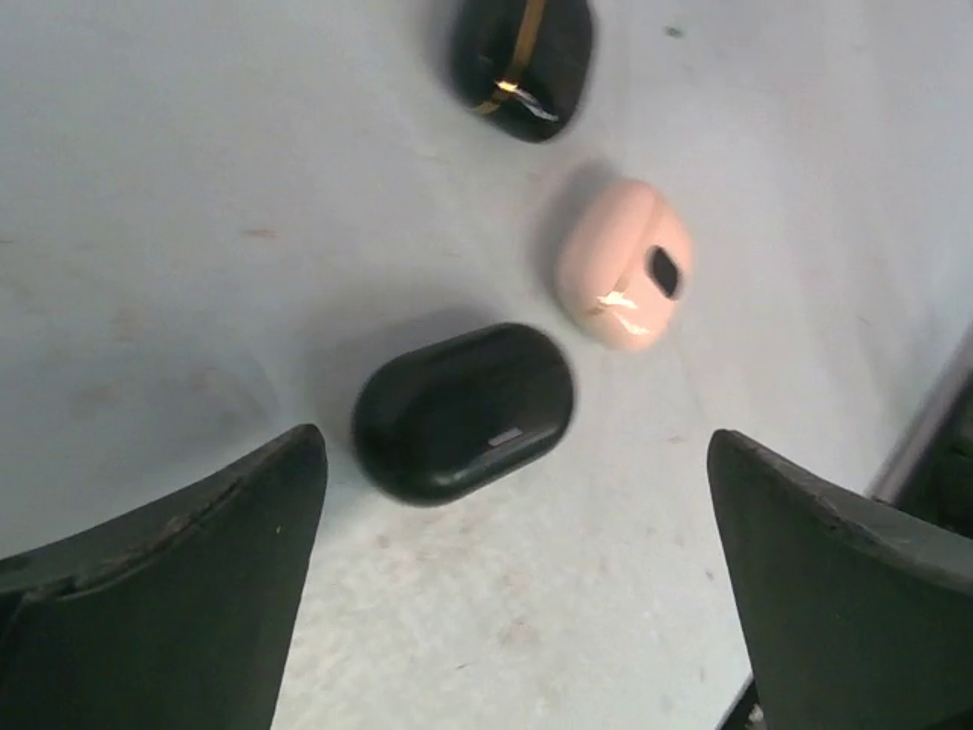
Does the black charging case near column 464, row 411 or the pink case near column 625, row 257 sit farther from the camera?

the pink case

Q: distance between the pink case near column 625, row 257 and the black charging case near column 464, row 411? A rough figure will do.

around 3 inches

